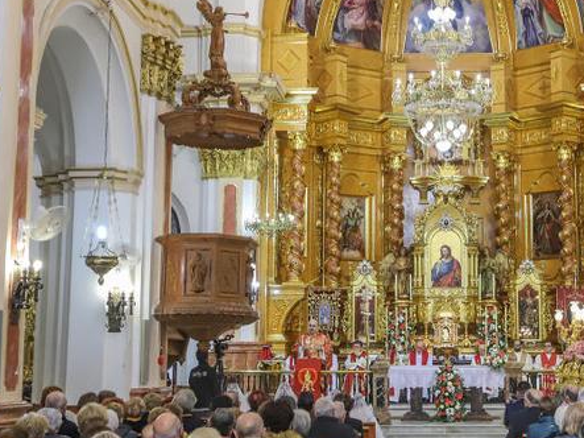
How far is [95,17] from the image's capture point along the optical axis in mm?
12335

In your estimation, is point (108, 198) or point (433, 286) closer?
point (108, 198)

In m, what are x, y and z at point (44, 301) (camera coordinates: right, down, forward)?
(-3.10, 1.04, 13.74)

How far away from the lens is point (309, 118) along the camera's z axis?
2218 cm

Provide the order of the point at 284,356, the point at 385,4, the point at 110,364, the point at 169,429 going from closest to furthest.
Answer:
1. the point at 169,429
2. the point at 110,364
3. the point at 284,356
4. the point at 385,4

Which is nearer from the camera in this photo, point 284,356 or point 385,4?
point 284,356

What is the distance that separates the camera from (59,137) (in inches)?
547

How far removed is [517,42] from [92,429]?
18.6m

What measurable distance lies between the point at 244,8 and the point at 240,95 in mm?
7570

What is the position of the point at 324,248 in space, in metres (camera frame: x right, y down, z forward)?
(0.71, 0.63, 22.62)

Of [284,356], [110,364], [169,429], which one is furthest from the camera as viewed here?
[284,356]

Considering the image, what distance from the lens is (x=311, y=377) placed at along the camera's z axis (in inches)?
666

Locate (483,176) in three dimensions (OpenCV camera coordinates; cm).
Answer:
(365, -82, 2006)

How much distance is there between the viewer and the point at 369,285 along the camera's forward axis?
2182 centimetres

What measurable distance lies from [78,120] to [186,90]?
179 centimetres

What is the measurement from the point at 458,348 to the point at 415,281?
2.05 m

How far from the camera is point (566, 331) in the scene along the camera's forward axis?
1940 cm

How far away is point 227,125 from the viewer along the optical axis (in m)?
11.9

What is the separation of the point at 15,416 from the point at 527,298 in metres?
14.2

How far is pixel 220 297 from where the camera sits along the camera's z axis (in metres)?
11.6

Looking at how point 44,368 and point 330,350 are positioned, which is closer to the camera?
point 44,368

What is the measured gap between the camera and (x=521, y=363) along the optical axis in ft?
57.6

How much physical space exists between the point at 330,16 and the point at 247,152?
483 cm
